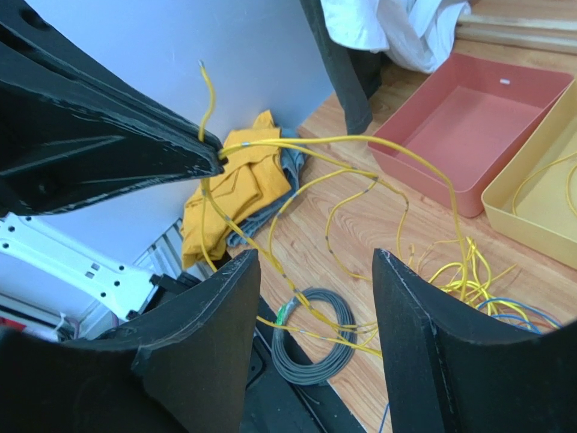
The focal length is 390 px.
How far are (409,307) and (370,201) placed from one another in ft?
1.63

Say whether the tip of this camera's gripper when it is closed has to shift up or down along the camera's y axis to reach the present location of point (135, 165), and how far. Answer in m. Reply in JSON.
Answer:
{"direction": "up", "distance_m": 0.037}

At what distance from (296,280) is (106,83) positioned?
44.8 centimetres

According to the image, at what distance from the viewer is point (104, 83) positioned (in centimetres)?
14.8

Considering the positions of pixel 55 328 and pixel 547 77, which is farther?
pixel 55 328

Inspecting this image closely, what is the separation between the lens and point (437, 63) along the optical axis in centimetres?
63.1

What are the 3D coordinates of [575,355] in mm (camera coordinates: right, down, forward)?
(27, 13, 35)

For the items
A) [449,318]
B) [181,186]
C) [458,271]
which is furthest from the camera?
[181,186]

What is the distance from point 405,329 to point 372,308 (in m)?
0.40

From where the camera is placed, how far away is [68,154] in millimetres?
153

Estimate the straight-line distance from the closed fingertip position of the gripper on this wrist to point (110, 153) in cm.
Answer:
9.0

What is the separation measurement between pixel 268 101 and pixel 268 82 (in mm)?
38

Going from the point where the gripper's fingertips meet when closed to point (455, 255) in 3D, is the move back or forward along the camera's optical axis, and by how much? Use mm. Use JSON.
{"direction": "forward", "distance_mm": 307}

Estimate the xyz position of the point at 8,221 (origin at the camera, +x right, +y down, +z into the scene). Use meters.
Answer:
(-0.300, 0.005, 0.435)

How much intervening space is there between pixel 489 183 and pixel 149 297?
41.9 centimetres

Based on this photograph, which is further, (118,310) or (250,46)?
(250,46)

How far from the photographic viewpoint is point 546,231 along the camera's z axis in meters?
0.36

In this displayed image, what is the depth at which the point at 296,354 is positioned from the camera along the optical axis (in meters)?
0.50

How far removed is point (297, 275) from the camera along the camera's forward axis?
56.9 centimetres

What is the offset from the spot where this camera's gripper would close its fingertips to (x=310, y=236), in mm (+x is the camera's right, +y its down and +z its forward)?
(25, 14, 451)

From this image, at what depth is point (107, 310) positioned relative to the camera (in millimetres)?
762

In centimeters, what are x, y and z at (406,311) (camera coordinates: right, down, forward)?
(2.8, 2.3, 9.0)

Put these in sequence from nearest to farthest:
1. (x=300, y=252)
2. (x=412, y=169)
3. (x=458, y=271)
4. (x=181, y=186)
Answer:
(x=458, y=271) < (x=412, y=169) < (x=300, y=252) < (x=181, y=186)

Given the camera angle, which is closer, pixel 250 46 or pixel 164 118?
pixel 164 118

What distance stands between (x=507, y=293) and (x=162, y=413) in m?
0.43

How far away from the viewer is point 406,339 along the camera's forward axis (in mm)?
91

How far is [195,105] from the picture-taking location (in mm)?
727
